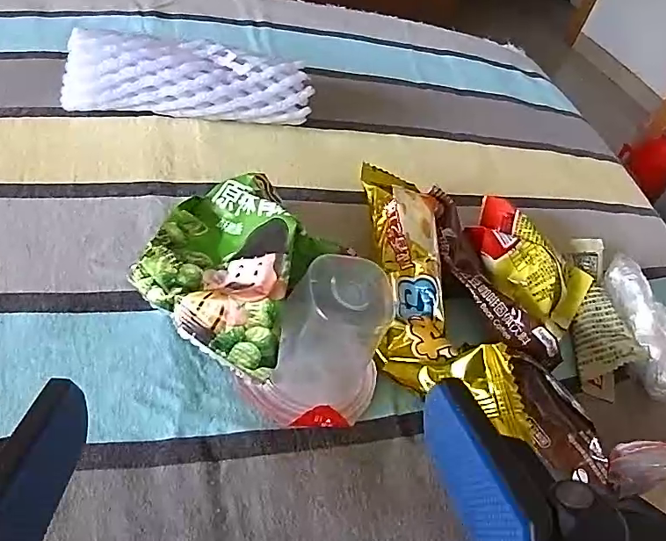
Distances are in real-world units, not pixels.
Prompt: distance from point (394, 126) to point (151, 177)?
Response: 14.0 centimeters

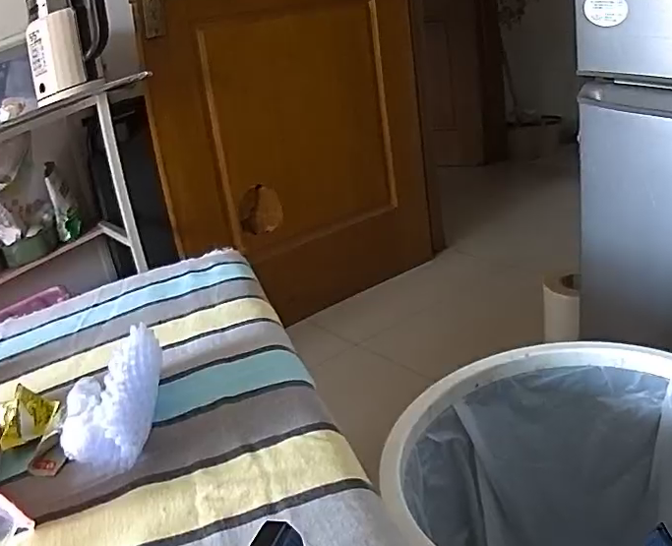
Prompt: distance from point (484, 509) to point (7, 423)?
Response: 34.4 centimeters

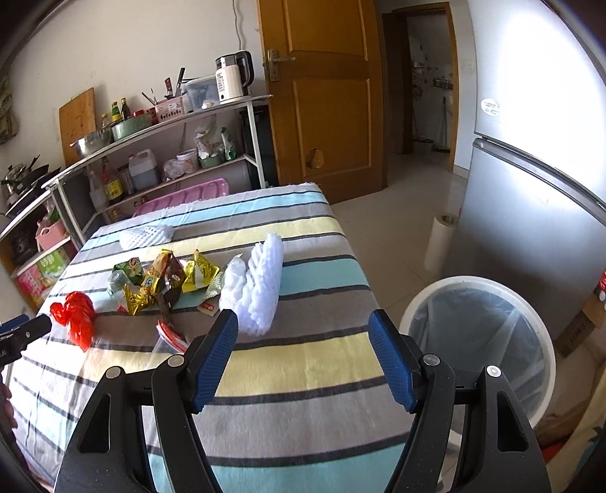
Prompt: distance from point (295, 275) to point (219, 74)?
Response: 99.4 centimeters

